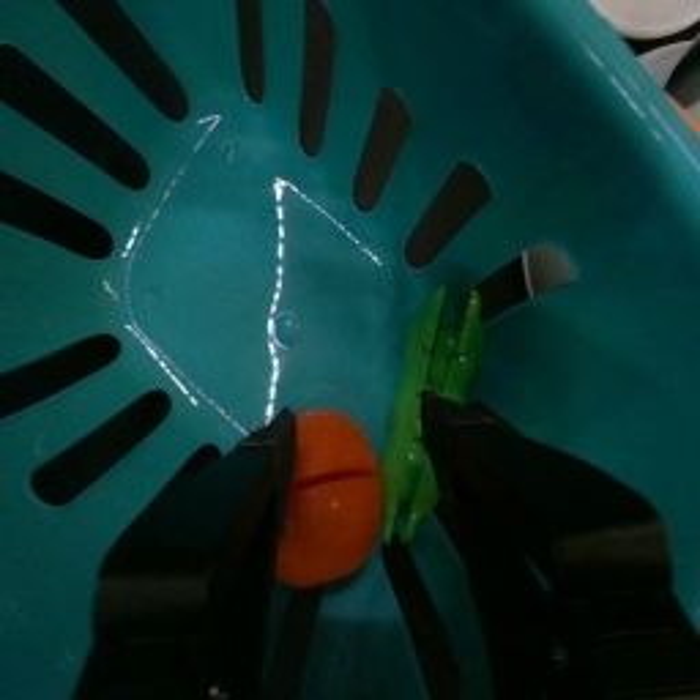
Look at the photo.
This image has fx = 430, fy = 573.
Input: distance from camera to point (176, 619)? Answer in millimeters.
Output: 69 mm
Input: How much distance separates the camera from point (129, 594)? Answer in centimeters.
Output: 6.9 cm
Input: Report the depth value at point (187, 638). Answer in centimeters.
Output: 6.9 cm
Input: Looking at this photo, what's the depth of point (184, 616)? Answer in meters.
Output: 0.069 m
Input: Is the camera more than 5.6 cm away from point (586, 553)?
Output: yes
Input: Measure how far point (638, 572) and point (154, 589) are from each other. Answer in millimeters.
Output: 81 mm
